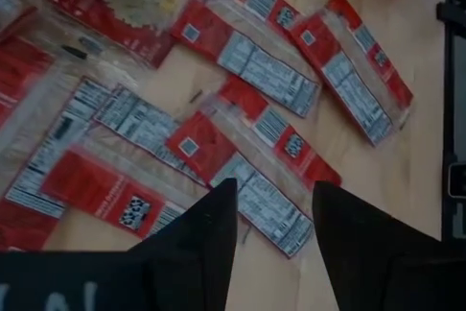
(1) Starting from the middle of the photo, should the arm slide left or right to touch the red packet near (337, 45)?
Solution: Right
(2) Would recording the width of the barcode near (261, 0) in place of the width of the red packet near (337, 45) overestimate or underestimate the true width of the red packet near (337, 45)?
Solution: Underestimate
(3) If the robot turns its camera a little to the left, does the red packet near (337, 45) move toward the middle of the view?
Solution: No
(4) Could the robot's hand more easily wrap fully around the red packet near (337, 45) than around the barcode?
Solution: No
